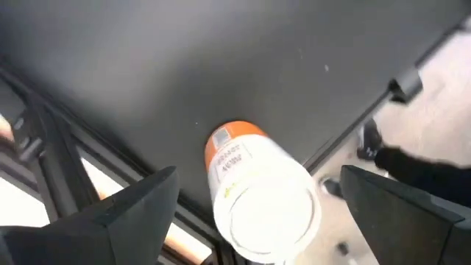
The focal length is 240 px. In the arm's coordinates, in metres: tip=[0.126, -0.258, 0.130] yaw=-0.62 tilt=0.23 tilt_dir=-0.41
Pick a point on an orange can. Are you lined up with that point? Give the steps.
Orange can: at (254, 187)
Spot straight below the gripper: (217, 113)
Offset right in the picture ≈ 0.003 m
Offset up in the picture ≈ -0.016 m
Picture right, in the arm's axes = (cos(yaw), sin(yaw)) = (cos(-0.62), sin(-0.62)) = (0.814, -0.581)
Picture up, in the arm's axes = (-sin(yaw), cos(yaw)) = (0.581, 0.814)
Move = offset right × picture right + offset up × picture up = 0.003 × (0.814, -0.581) + (-0.016) × (0.581, 0.814) = (-0.007, -0.015) m
Target = tip + move = (0.126, -0.258) + (-0.007, -0.015) = (0.119, -0.273) m
Length of the move = √((-0.007)² + (-0.015)²) = 0.017 m
Lined up (within 0.02 m)? 0.017 < 0.02, so yes
